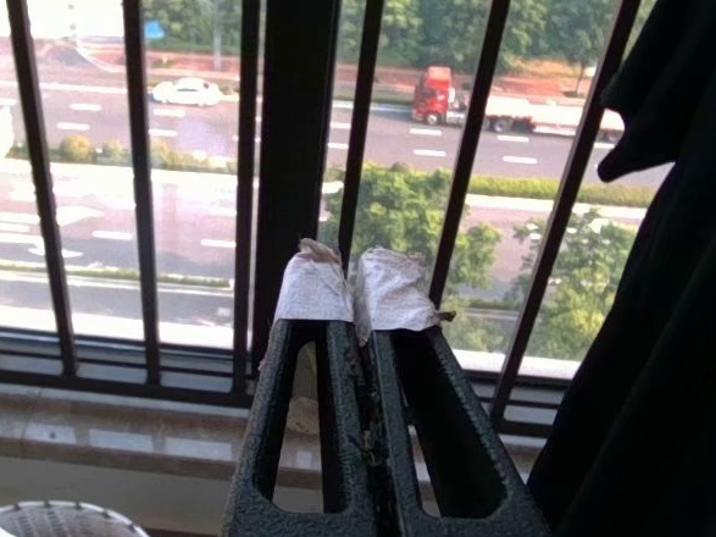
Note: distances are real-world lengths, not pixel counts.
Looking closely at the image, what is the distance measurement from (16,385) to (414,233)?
0.65 m

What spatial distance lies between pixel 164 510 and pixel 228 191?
0.55m

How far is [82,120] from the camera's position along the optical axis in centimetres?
94.2

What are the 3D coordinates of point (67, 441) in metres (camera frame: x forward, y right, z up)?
(1.120, -0.423, -0.251)

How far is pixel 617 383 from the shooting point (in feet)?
2.09

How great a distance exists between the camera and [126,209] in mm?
1034

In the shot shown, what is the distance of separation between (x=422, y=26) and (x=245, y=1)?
7.47 inches

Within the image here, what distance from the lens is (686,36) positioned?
0.53m

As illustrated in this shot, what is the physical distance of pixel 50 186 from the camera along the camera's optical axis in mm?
970

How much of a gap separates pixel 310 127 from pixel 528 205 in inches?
11.32

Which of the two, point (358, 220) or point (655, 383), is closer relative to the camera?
point (655, 383)

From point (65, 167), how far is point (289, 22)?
0.35 meters

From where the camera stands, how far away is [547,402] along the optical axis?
1.20 meters

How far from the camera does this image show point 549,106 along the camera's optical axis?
0.93 m

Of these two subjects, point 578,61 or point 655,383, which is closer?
point 655,383

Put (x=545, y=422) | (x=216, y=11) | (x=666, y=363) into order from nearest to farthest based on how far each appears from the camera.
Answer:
1. (x=666, y=363)
2. (x=216, y=11)
3. (x=545, y=422)

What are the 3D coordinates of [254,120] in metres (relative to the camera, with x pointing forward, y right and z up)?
(0.938, -0.123, 0.174)

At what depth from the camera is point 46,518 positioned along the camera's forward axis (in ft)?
3.18

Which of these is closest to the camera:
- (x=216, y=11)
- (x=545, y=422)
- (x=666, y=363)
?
(x=666, y=363)

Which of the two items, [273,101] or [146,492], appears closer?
[273,101]

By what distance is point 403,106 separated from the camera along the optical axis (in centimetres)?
93.2

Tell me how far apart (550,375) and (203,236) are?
0.55 m

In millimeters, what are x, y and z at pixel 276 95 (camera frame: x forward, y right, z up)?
(913, -94, 197)
